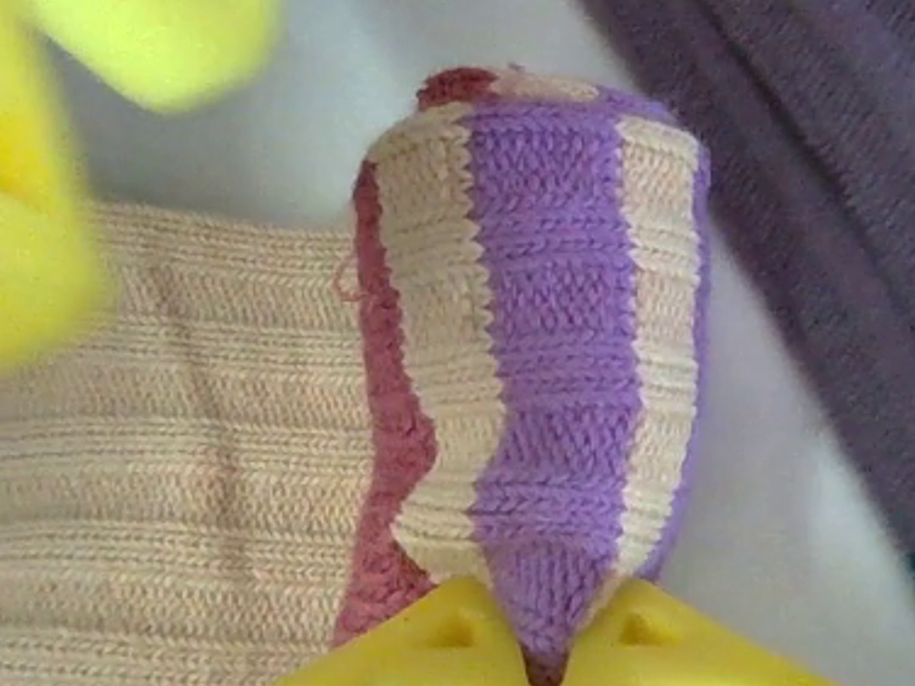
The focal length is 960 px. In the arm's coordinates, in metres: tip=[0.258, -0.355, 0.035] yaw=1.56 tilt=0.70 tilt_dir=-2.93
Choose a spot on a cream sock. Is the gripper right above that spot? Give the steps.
Cream sock: at (531, 312)
Spot straight below the gripper: (567, 631)
Offset right in the image: about 0.001 m
Offset up in the image: about 0.029 m
Image right, in the arm's axes = (cos(yaw), sin(yaw)) = (cos(1.56), sin(1.56)) = (0.011, 1.000)
Image up, in the arm's axes = (-sin(yaw), cos(yaw)) = (-1.000, 0.011)
Move = offset right * image right + offset up * image up = 0.001 * (0.011, 1.000) + 0.029 * (-1.000, 0.011) = (-0.029, 0.001) m
New position = tip + move = (0.258, -0.355) + (-0.029, 0.001) = (0.229, -0.354) m
Distance to move = sqrt((-0.029)^2 + 0.001^2) = 0.029 m
Lined up (within 0.02 m)? 0.029 >= 0.02, so no
